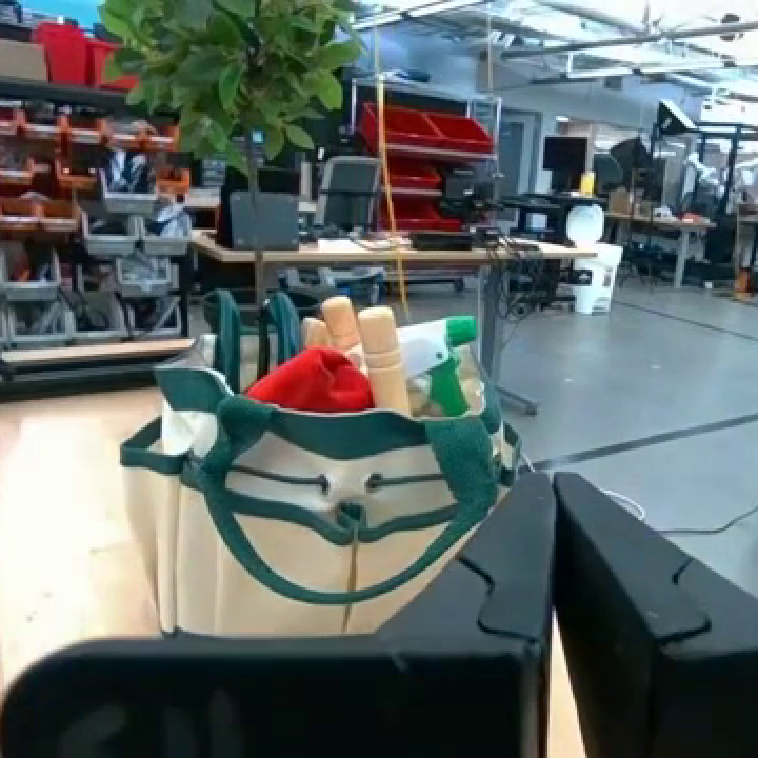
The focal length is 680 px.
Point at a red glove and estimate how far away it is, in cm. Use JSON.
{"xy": [318, 386], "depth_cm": 30.3}
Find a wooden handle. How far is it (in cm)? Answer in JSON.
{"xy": [375, 316], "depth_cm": 32.1}
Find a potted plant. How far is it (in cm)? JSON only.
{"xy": [234, 62], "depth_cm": 57.6}
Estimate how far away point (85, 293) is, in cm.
218.0
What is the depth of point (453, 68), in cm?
539.7
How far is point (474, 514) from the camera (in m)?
0.29
